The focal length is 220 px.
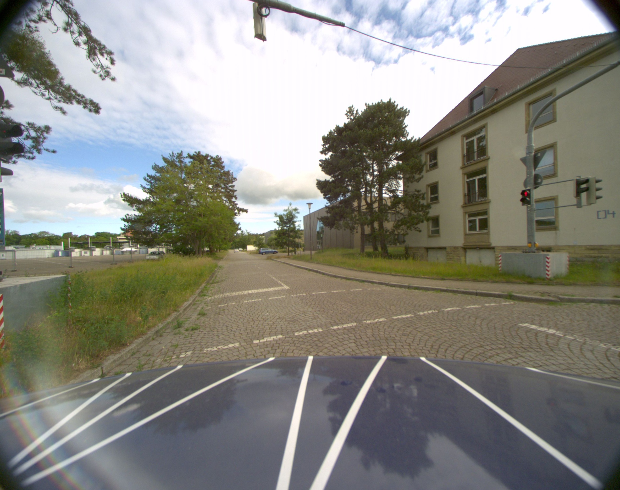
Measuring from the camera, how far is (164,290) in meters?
6.07

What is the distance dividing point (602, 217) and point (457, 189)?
9.20m

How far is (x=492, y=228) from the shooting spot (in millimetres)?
17618

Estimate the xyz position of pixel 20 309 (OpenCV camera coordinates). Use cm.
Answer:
(-410, 88, 308)

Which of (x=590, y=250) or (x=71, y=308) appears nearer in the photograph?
(x=71, y=308)

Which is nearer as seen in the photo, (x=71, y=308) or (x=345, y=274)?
(x=71, y=308)

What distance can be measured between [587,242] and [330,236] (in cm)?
3614

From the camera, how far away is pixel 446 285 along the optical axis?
8.60 meters

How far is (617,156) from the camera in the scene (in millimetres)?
11797

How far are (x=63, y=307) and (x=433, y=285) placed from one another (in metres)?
10.3

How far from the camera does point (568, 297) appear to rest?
6270mm

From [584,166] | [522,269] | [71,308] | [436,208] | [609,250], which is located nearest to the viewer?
[71,308]

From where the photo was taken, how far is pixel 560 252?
45.9 ft

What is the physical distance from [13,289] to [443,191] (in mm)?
26198

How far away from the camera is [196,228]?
29.2 meters

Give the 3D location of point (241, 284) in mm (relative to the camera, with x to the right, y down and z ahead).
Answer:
(-3220, 1702, 10095)

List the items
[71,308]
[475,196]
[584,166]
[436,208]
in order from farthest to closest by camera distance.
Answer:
[436,208] > [475,196] > [584,166] > [71,308]

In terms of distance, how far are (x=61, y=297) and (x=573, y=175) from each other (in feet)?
75.8

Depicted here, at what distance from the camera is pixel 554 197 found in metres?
14.2

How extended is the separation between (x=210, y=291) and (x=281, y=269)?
7.16 meters

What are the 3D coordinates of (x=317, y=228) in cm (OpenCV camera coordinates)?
(144, -472, 5395)

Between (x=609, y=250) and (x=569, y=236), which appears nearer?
(x=609, y=250)

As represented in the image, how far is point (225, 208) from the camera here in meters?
33.1
